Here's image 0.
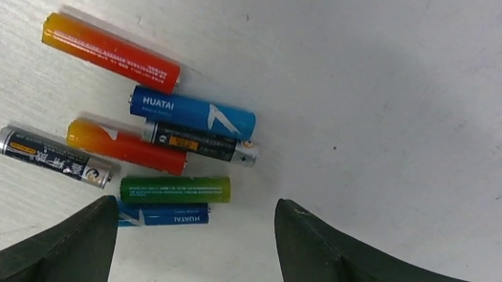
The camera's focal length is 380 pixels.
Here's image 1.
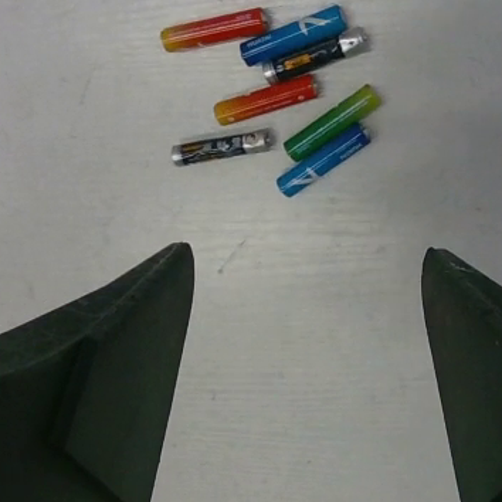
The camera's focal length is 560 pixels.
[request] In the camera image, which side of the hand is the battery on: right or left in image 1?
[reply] right
